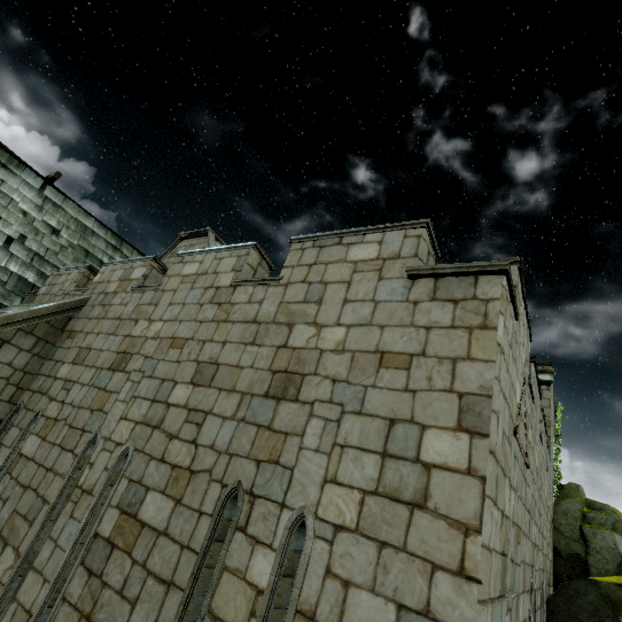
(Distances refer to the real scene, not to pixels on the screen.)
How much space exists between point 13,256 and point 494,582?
14755mm

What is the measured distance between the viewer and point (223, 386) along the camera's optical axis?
5287 mm

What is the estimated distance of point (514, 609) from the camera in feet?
14.5

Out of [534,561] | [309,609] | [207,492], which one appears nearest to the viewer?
[309,609]

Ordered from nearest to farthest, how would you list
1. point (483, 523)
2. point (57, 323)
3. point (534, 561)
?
point (483, 523) < point (534, 561) < point (57, 323)

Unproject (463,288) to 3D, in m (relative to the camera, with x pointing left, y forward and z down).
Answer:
(-1.75, 4.15, -0.26)

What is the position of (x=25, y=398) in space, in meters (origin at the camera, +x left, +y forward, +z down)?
(6.07, 8.09, 1.87)

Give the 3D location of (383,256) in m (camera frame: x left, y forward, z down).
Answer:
(-1.02, 5.02, -0.75)

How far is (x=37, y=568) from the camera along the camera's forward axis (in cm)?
526

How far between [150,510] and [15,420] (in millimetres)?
5049

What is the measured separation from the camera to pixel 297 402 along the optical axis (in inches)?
177

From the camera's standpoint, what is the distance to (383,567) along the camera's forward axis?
3185 mm

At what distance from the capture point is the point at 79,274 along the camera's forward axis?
10460 mm

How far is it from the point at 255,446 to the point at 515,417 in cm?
335

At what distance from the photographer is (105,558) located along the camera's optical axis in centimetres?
475

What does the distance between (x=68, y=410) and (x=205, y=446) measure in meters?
3.77

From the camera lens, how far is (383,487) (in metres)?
3.50

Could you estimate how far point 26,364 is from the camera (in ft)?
27.5

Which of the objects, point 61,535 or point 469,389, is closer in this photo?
point 469,389

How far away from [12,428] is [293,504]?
6.99 m

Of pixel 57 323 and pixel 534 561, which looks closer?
pixel 534 561

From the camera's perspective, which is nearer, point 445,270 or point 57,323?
point 445,270

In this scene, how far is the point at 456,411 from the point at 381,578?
1.56 meters
